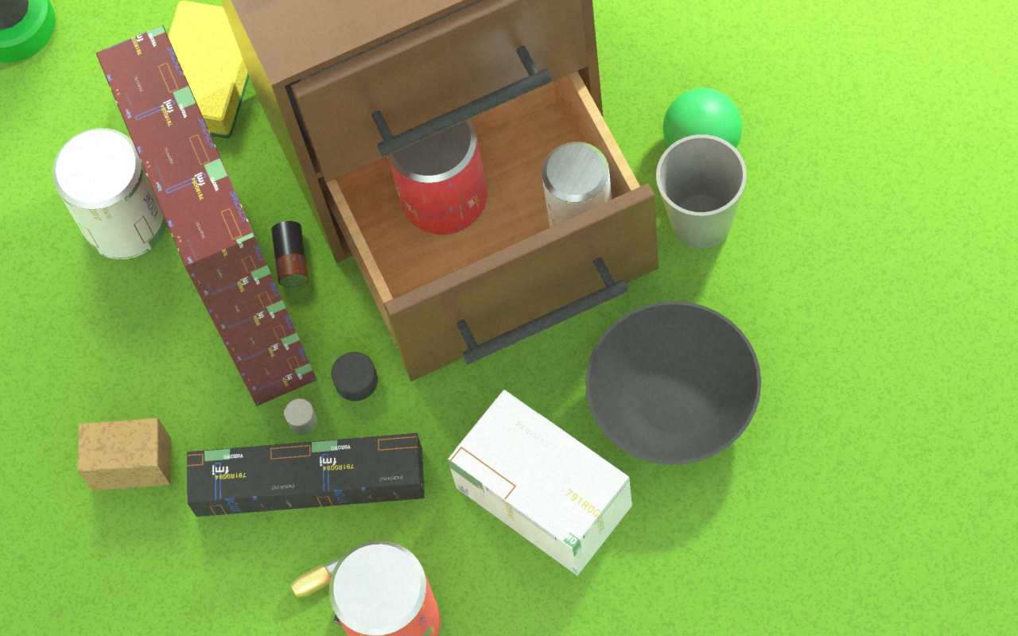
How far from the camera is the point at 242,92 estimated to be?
2.064m

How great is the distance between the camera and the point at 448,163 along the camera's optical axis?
6.205ft

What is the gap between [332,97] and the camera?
1.734 metres

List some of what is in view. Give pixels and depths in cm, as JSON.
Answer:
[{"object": "box", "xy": [541, 482], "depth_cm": 183.2}, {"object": "battery", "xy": [289, 254], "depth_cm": 197.8}]

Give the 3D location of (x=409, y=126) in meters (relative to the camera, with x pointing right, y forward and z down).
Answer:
(-0.077, 1.822, -0.149)

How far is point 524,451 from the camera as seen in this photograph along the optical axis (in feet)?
6.047

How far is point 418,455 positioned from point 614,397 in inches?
6.58

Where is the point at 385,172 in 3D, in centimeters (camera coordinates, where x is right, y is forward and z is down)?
(-10.5, 200.7, -12.4)

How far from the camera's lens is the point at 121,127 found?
2066mm

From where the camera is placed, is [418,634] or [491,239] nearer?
[418,634]

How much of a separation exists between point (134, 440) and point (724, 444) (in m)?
0.475

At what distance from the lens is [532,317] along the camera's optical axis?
1.936 m

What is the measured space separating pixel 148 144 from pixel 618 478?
443mm

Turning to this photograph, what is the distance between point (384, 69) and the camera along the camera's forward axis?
68.17 inches

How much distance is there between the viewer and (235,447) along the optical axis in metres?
1.943

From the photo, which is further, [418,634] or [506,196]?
[506,196]

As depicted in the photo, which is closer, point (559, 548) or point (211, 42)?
point (559, 548)

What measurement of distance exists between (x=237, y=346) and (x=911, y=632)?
572mm
